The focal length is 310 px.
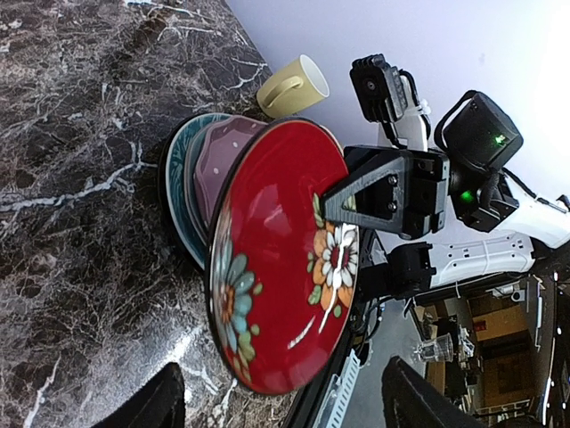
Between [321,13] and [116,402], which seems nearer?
[116,402]

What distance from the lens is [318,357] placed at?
0.186m

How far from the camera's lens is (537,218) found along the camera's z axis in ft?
0.988

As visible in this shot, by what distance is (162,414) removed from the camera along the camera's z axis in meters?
0.071

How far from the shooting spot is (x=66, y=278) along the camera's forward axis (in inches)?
7.54

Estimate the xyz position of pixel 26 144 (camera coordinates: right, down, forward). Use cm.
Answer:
(-20.6, -5.8, 18.7)

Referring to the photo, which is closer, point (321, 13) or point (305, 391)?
point (305, 391)

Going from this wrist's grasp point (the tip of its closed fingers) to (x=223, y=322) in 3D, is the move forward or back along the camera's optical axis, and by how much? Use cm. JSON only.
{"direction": "forward", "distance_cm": 2.9}

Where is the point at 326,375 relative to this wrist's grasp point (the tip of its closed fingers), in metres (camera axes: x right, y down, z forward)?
(0.069, 0.181, 0.309)

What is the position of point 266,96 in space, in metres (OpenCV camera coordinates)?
(-0.017, -0.188, 0.462)

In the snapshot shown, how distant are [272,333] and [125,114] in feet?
0.841

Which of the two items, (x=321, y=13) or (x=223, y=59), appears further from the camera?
(x=321, y=13)

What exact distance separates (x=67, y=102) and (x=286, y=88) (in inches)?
11.92

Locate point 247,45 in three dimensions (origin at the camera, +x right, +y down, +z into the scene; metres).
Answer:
(-0.059, -0.328, 0.528)

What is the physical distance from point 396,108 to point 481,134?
0.309ft

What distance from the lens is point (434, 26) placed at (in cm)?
46.4

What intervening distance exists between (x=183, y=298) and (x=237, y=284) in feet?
0.520

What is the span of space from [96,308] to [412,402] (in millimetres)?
227

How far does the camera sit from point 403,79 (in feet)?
0.700

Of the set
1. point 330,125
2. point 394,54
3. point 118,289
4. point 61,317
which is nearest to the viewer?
point 61,317

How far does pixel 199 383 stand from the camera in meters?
0.252

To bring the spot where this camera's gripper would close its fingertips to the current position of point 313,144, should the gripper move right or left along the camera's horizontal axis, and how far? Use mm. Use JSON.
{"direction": "right", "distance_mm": 20}

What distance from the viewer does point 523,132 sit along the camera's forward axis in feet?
1.561

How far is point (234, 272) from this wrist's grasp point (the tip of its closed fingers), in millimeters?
57

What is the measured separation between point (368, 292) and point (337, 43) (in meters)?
0.499

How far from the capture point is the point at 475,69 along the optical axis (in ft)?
1.539

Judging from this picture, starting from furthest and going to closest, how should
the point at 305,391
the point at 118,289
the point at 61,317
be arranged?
the point at 305,391 > the point at 118,289 > the point at 61,317
